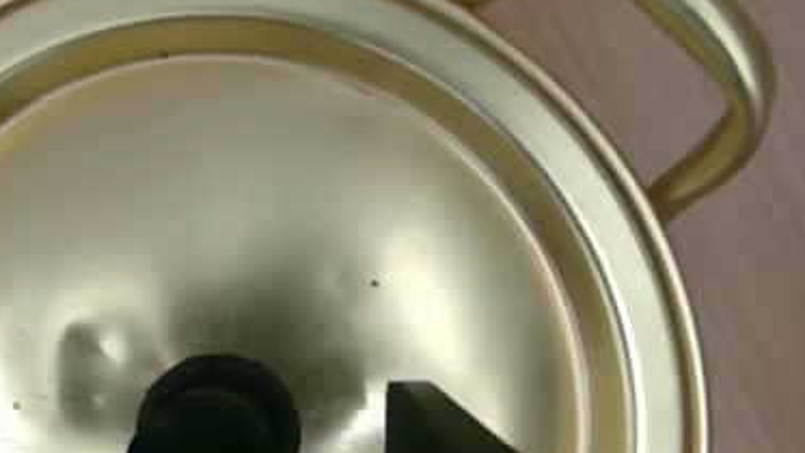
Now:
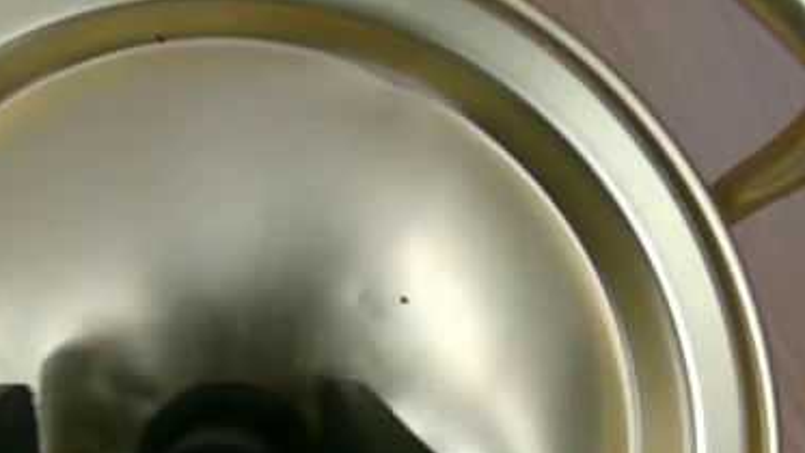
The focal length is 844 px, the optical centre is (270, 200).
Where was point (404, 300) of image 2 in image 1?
[375, 284]
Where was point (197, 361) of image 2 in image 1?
[193, 337]
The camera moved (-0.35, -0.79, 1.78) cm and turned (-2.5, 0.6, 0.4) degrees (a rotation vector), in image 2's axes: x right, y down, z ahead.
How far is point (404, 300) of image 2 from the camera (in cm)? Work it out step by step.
In image 1: (375, 284)
Lens distortion: small
Without the rotation = (375, 284) rotated by (2.5, -0.6, -0.4) degrees = (366, 246)
Disparity in y = 246 − 300 = -54 px
Pixels from centre = 246 − 200 = 46 px
Depth = (focal length × move down − pixels from centre × move ahead) ÷ disparity = (844 × (-0.79) − 46 × 1.78) ÷ (-54) = (-666.76 − 81.88) ÷ (-54) = -748.64 ÷ (-54) = 13.9 cm
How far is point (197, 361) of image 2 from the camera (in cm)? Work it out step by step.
In image 1: (193, 337)
Lens distortion: small
Without the rotation = (193, 337) rotated by (2.5, -0.6, -0.4) degrees = (185, 300)
Disparity in y = 300 − 361 = -61 px
Pixels from centre = 300 − 200 = 100 px
Depth = (focal length × move down − pixels from centre × move ahead) ÷ disparity = (844 × (-0.79) − 100 × 1.78) ÷ (-61) = (-666.76 − 178) ÷ (-61) = -844.76 ÷ (-61) = 13.8 cm
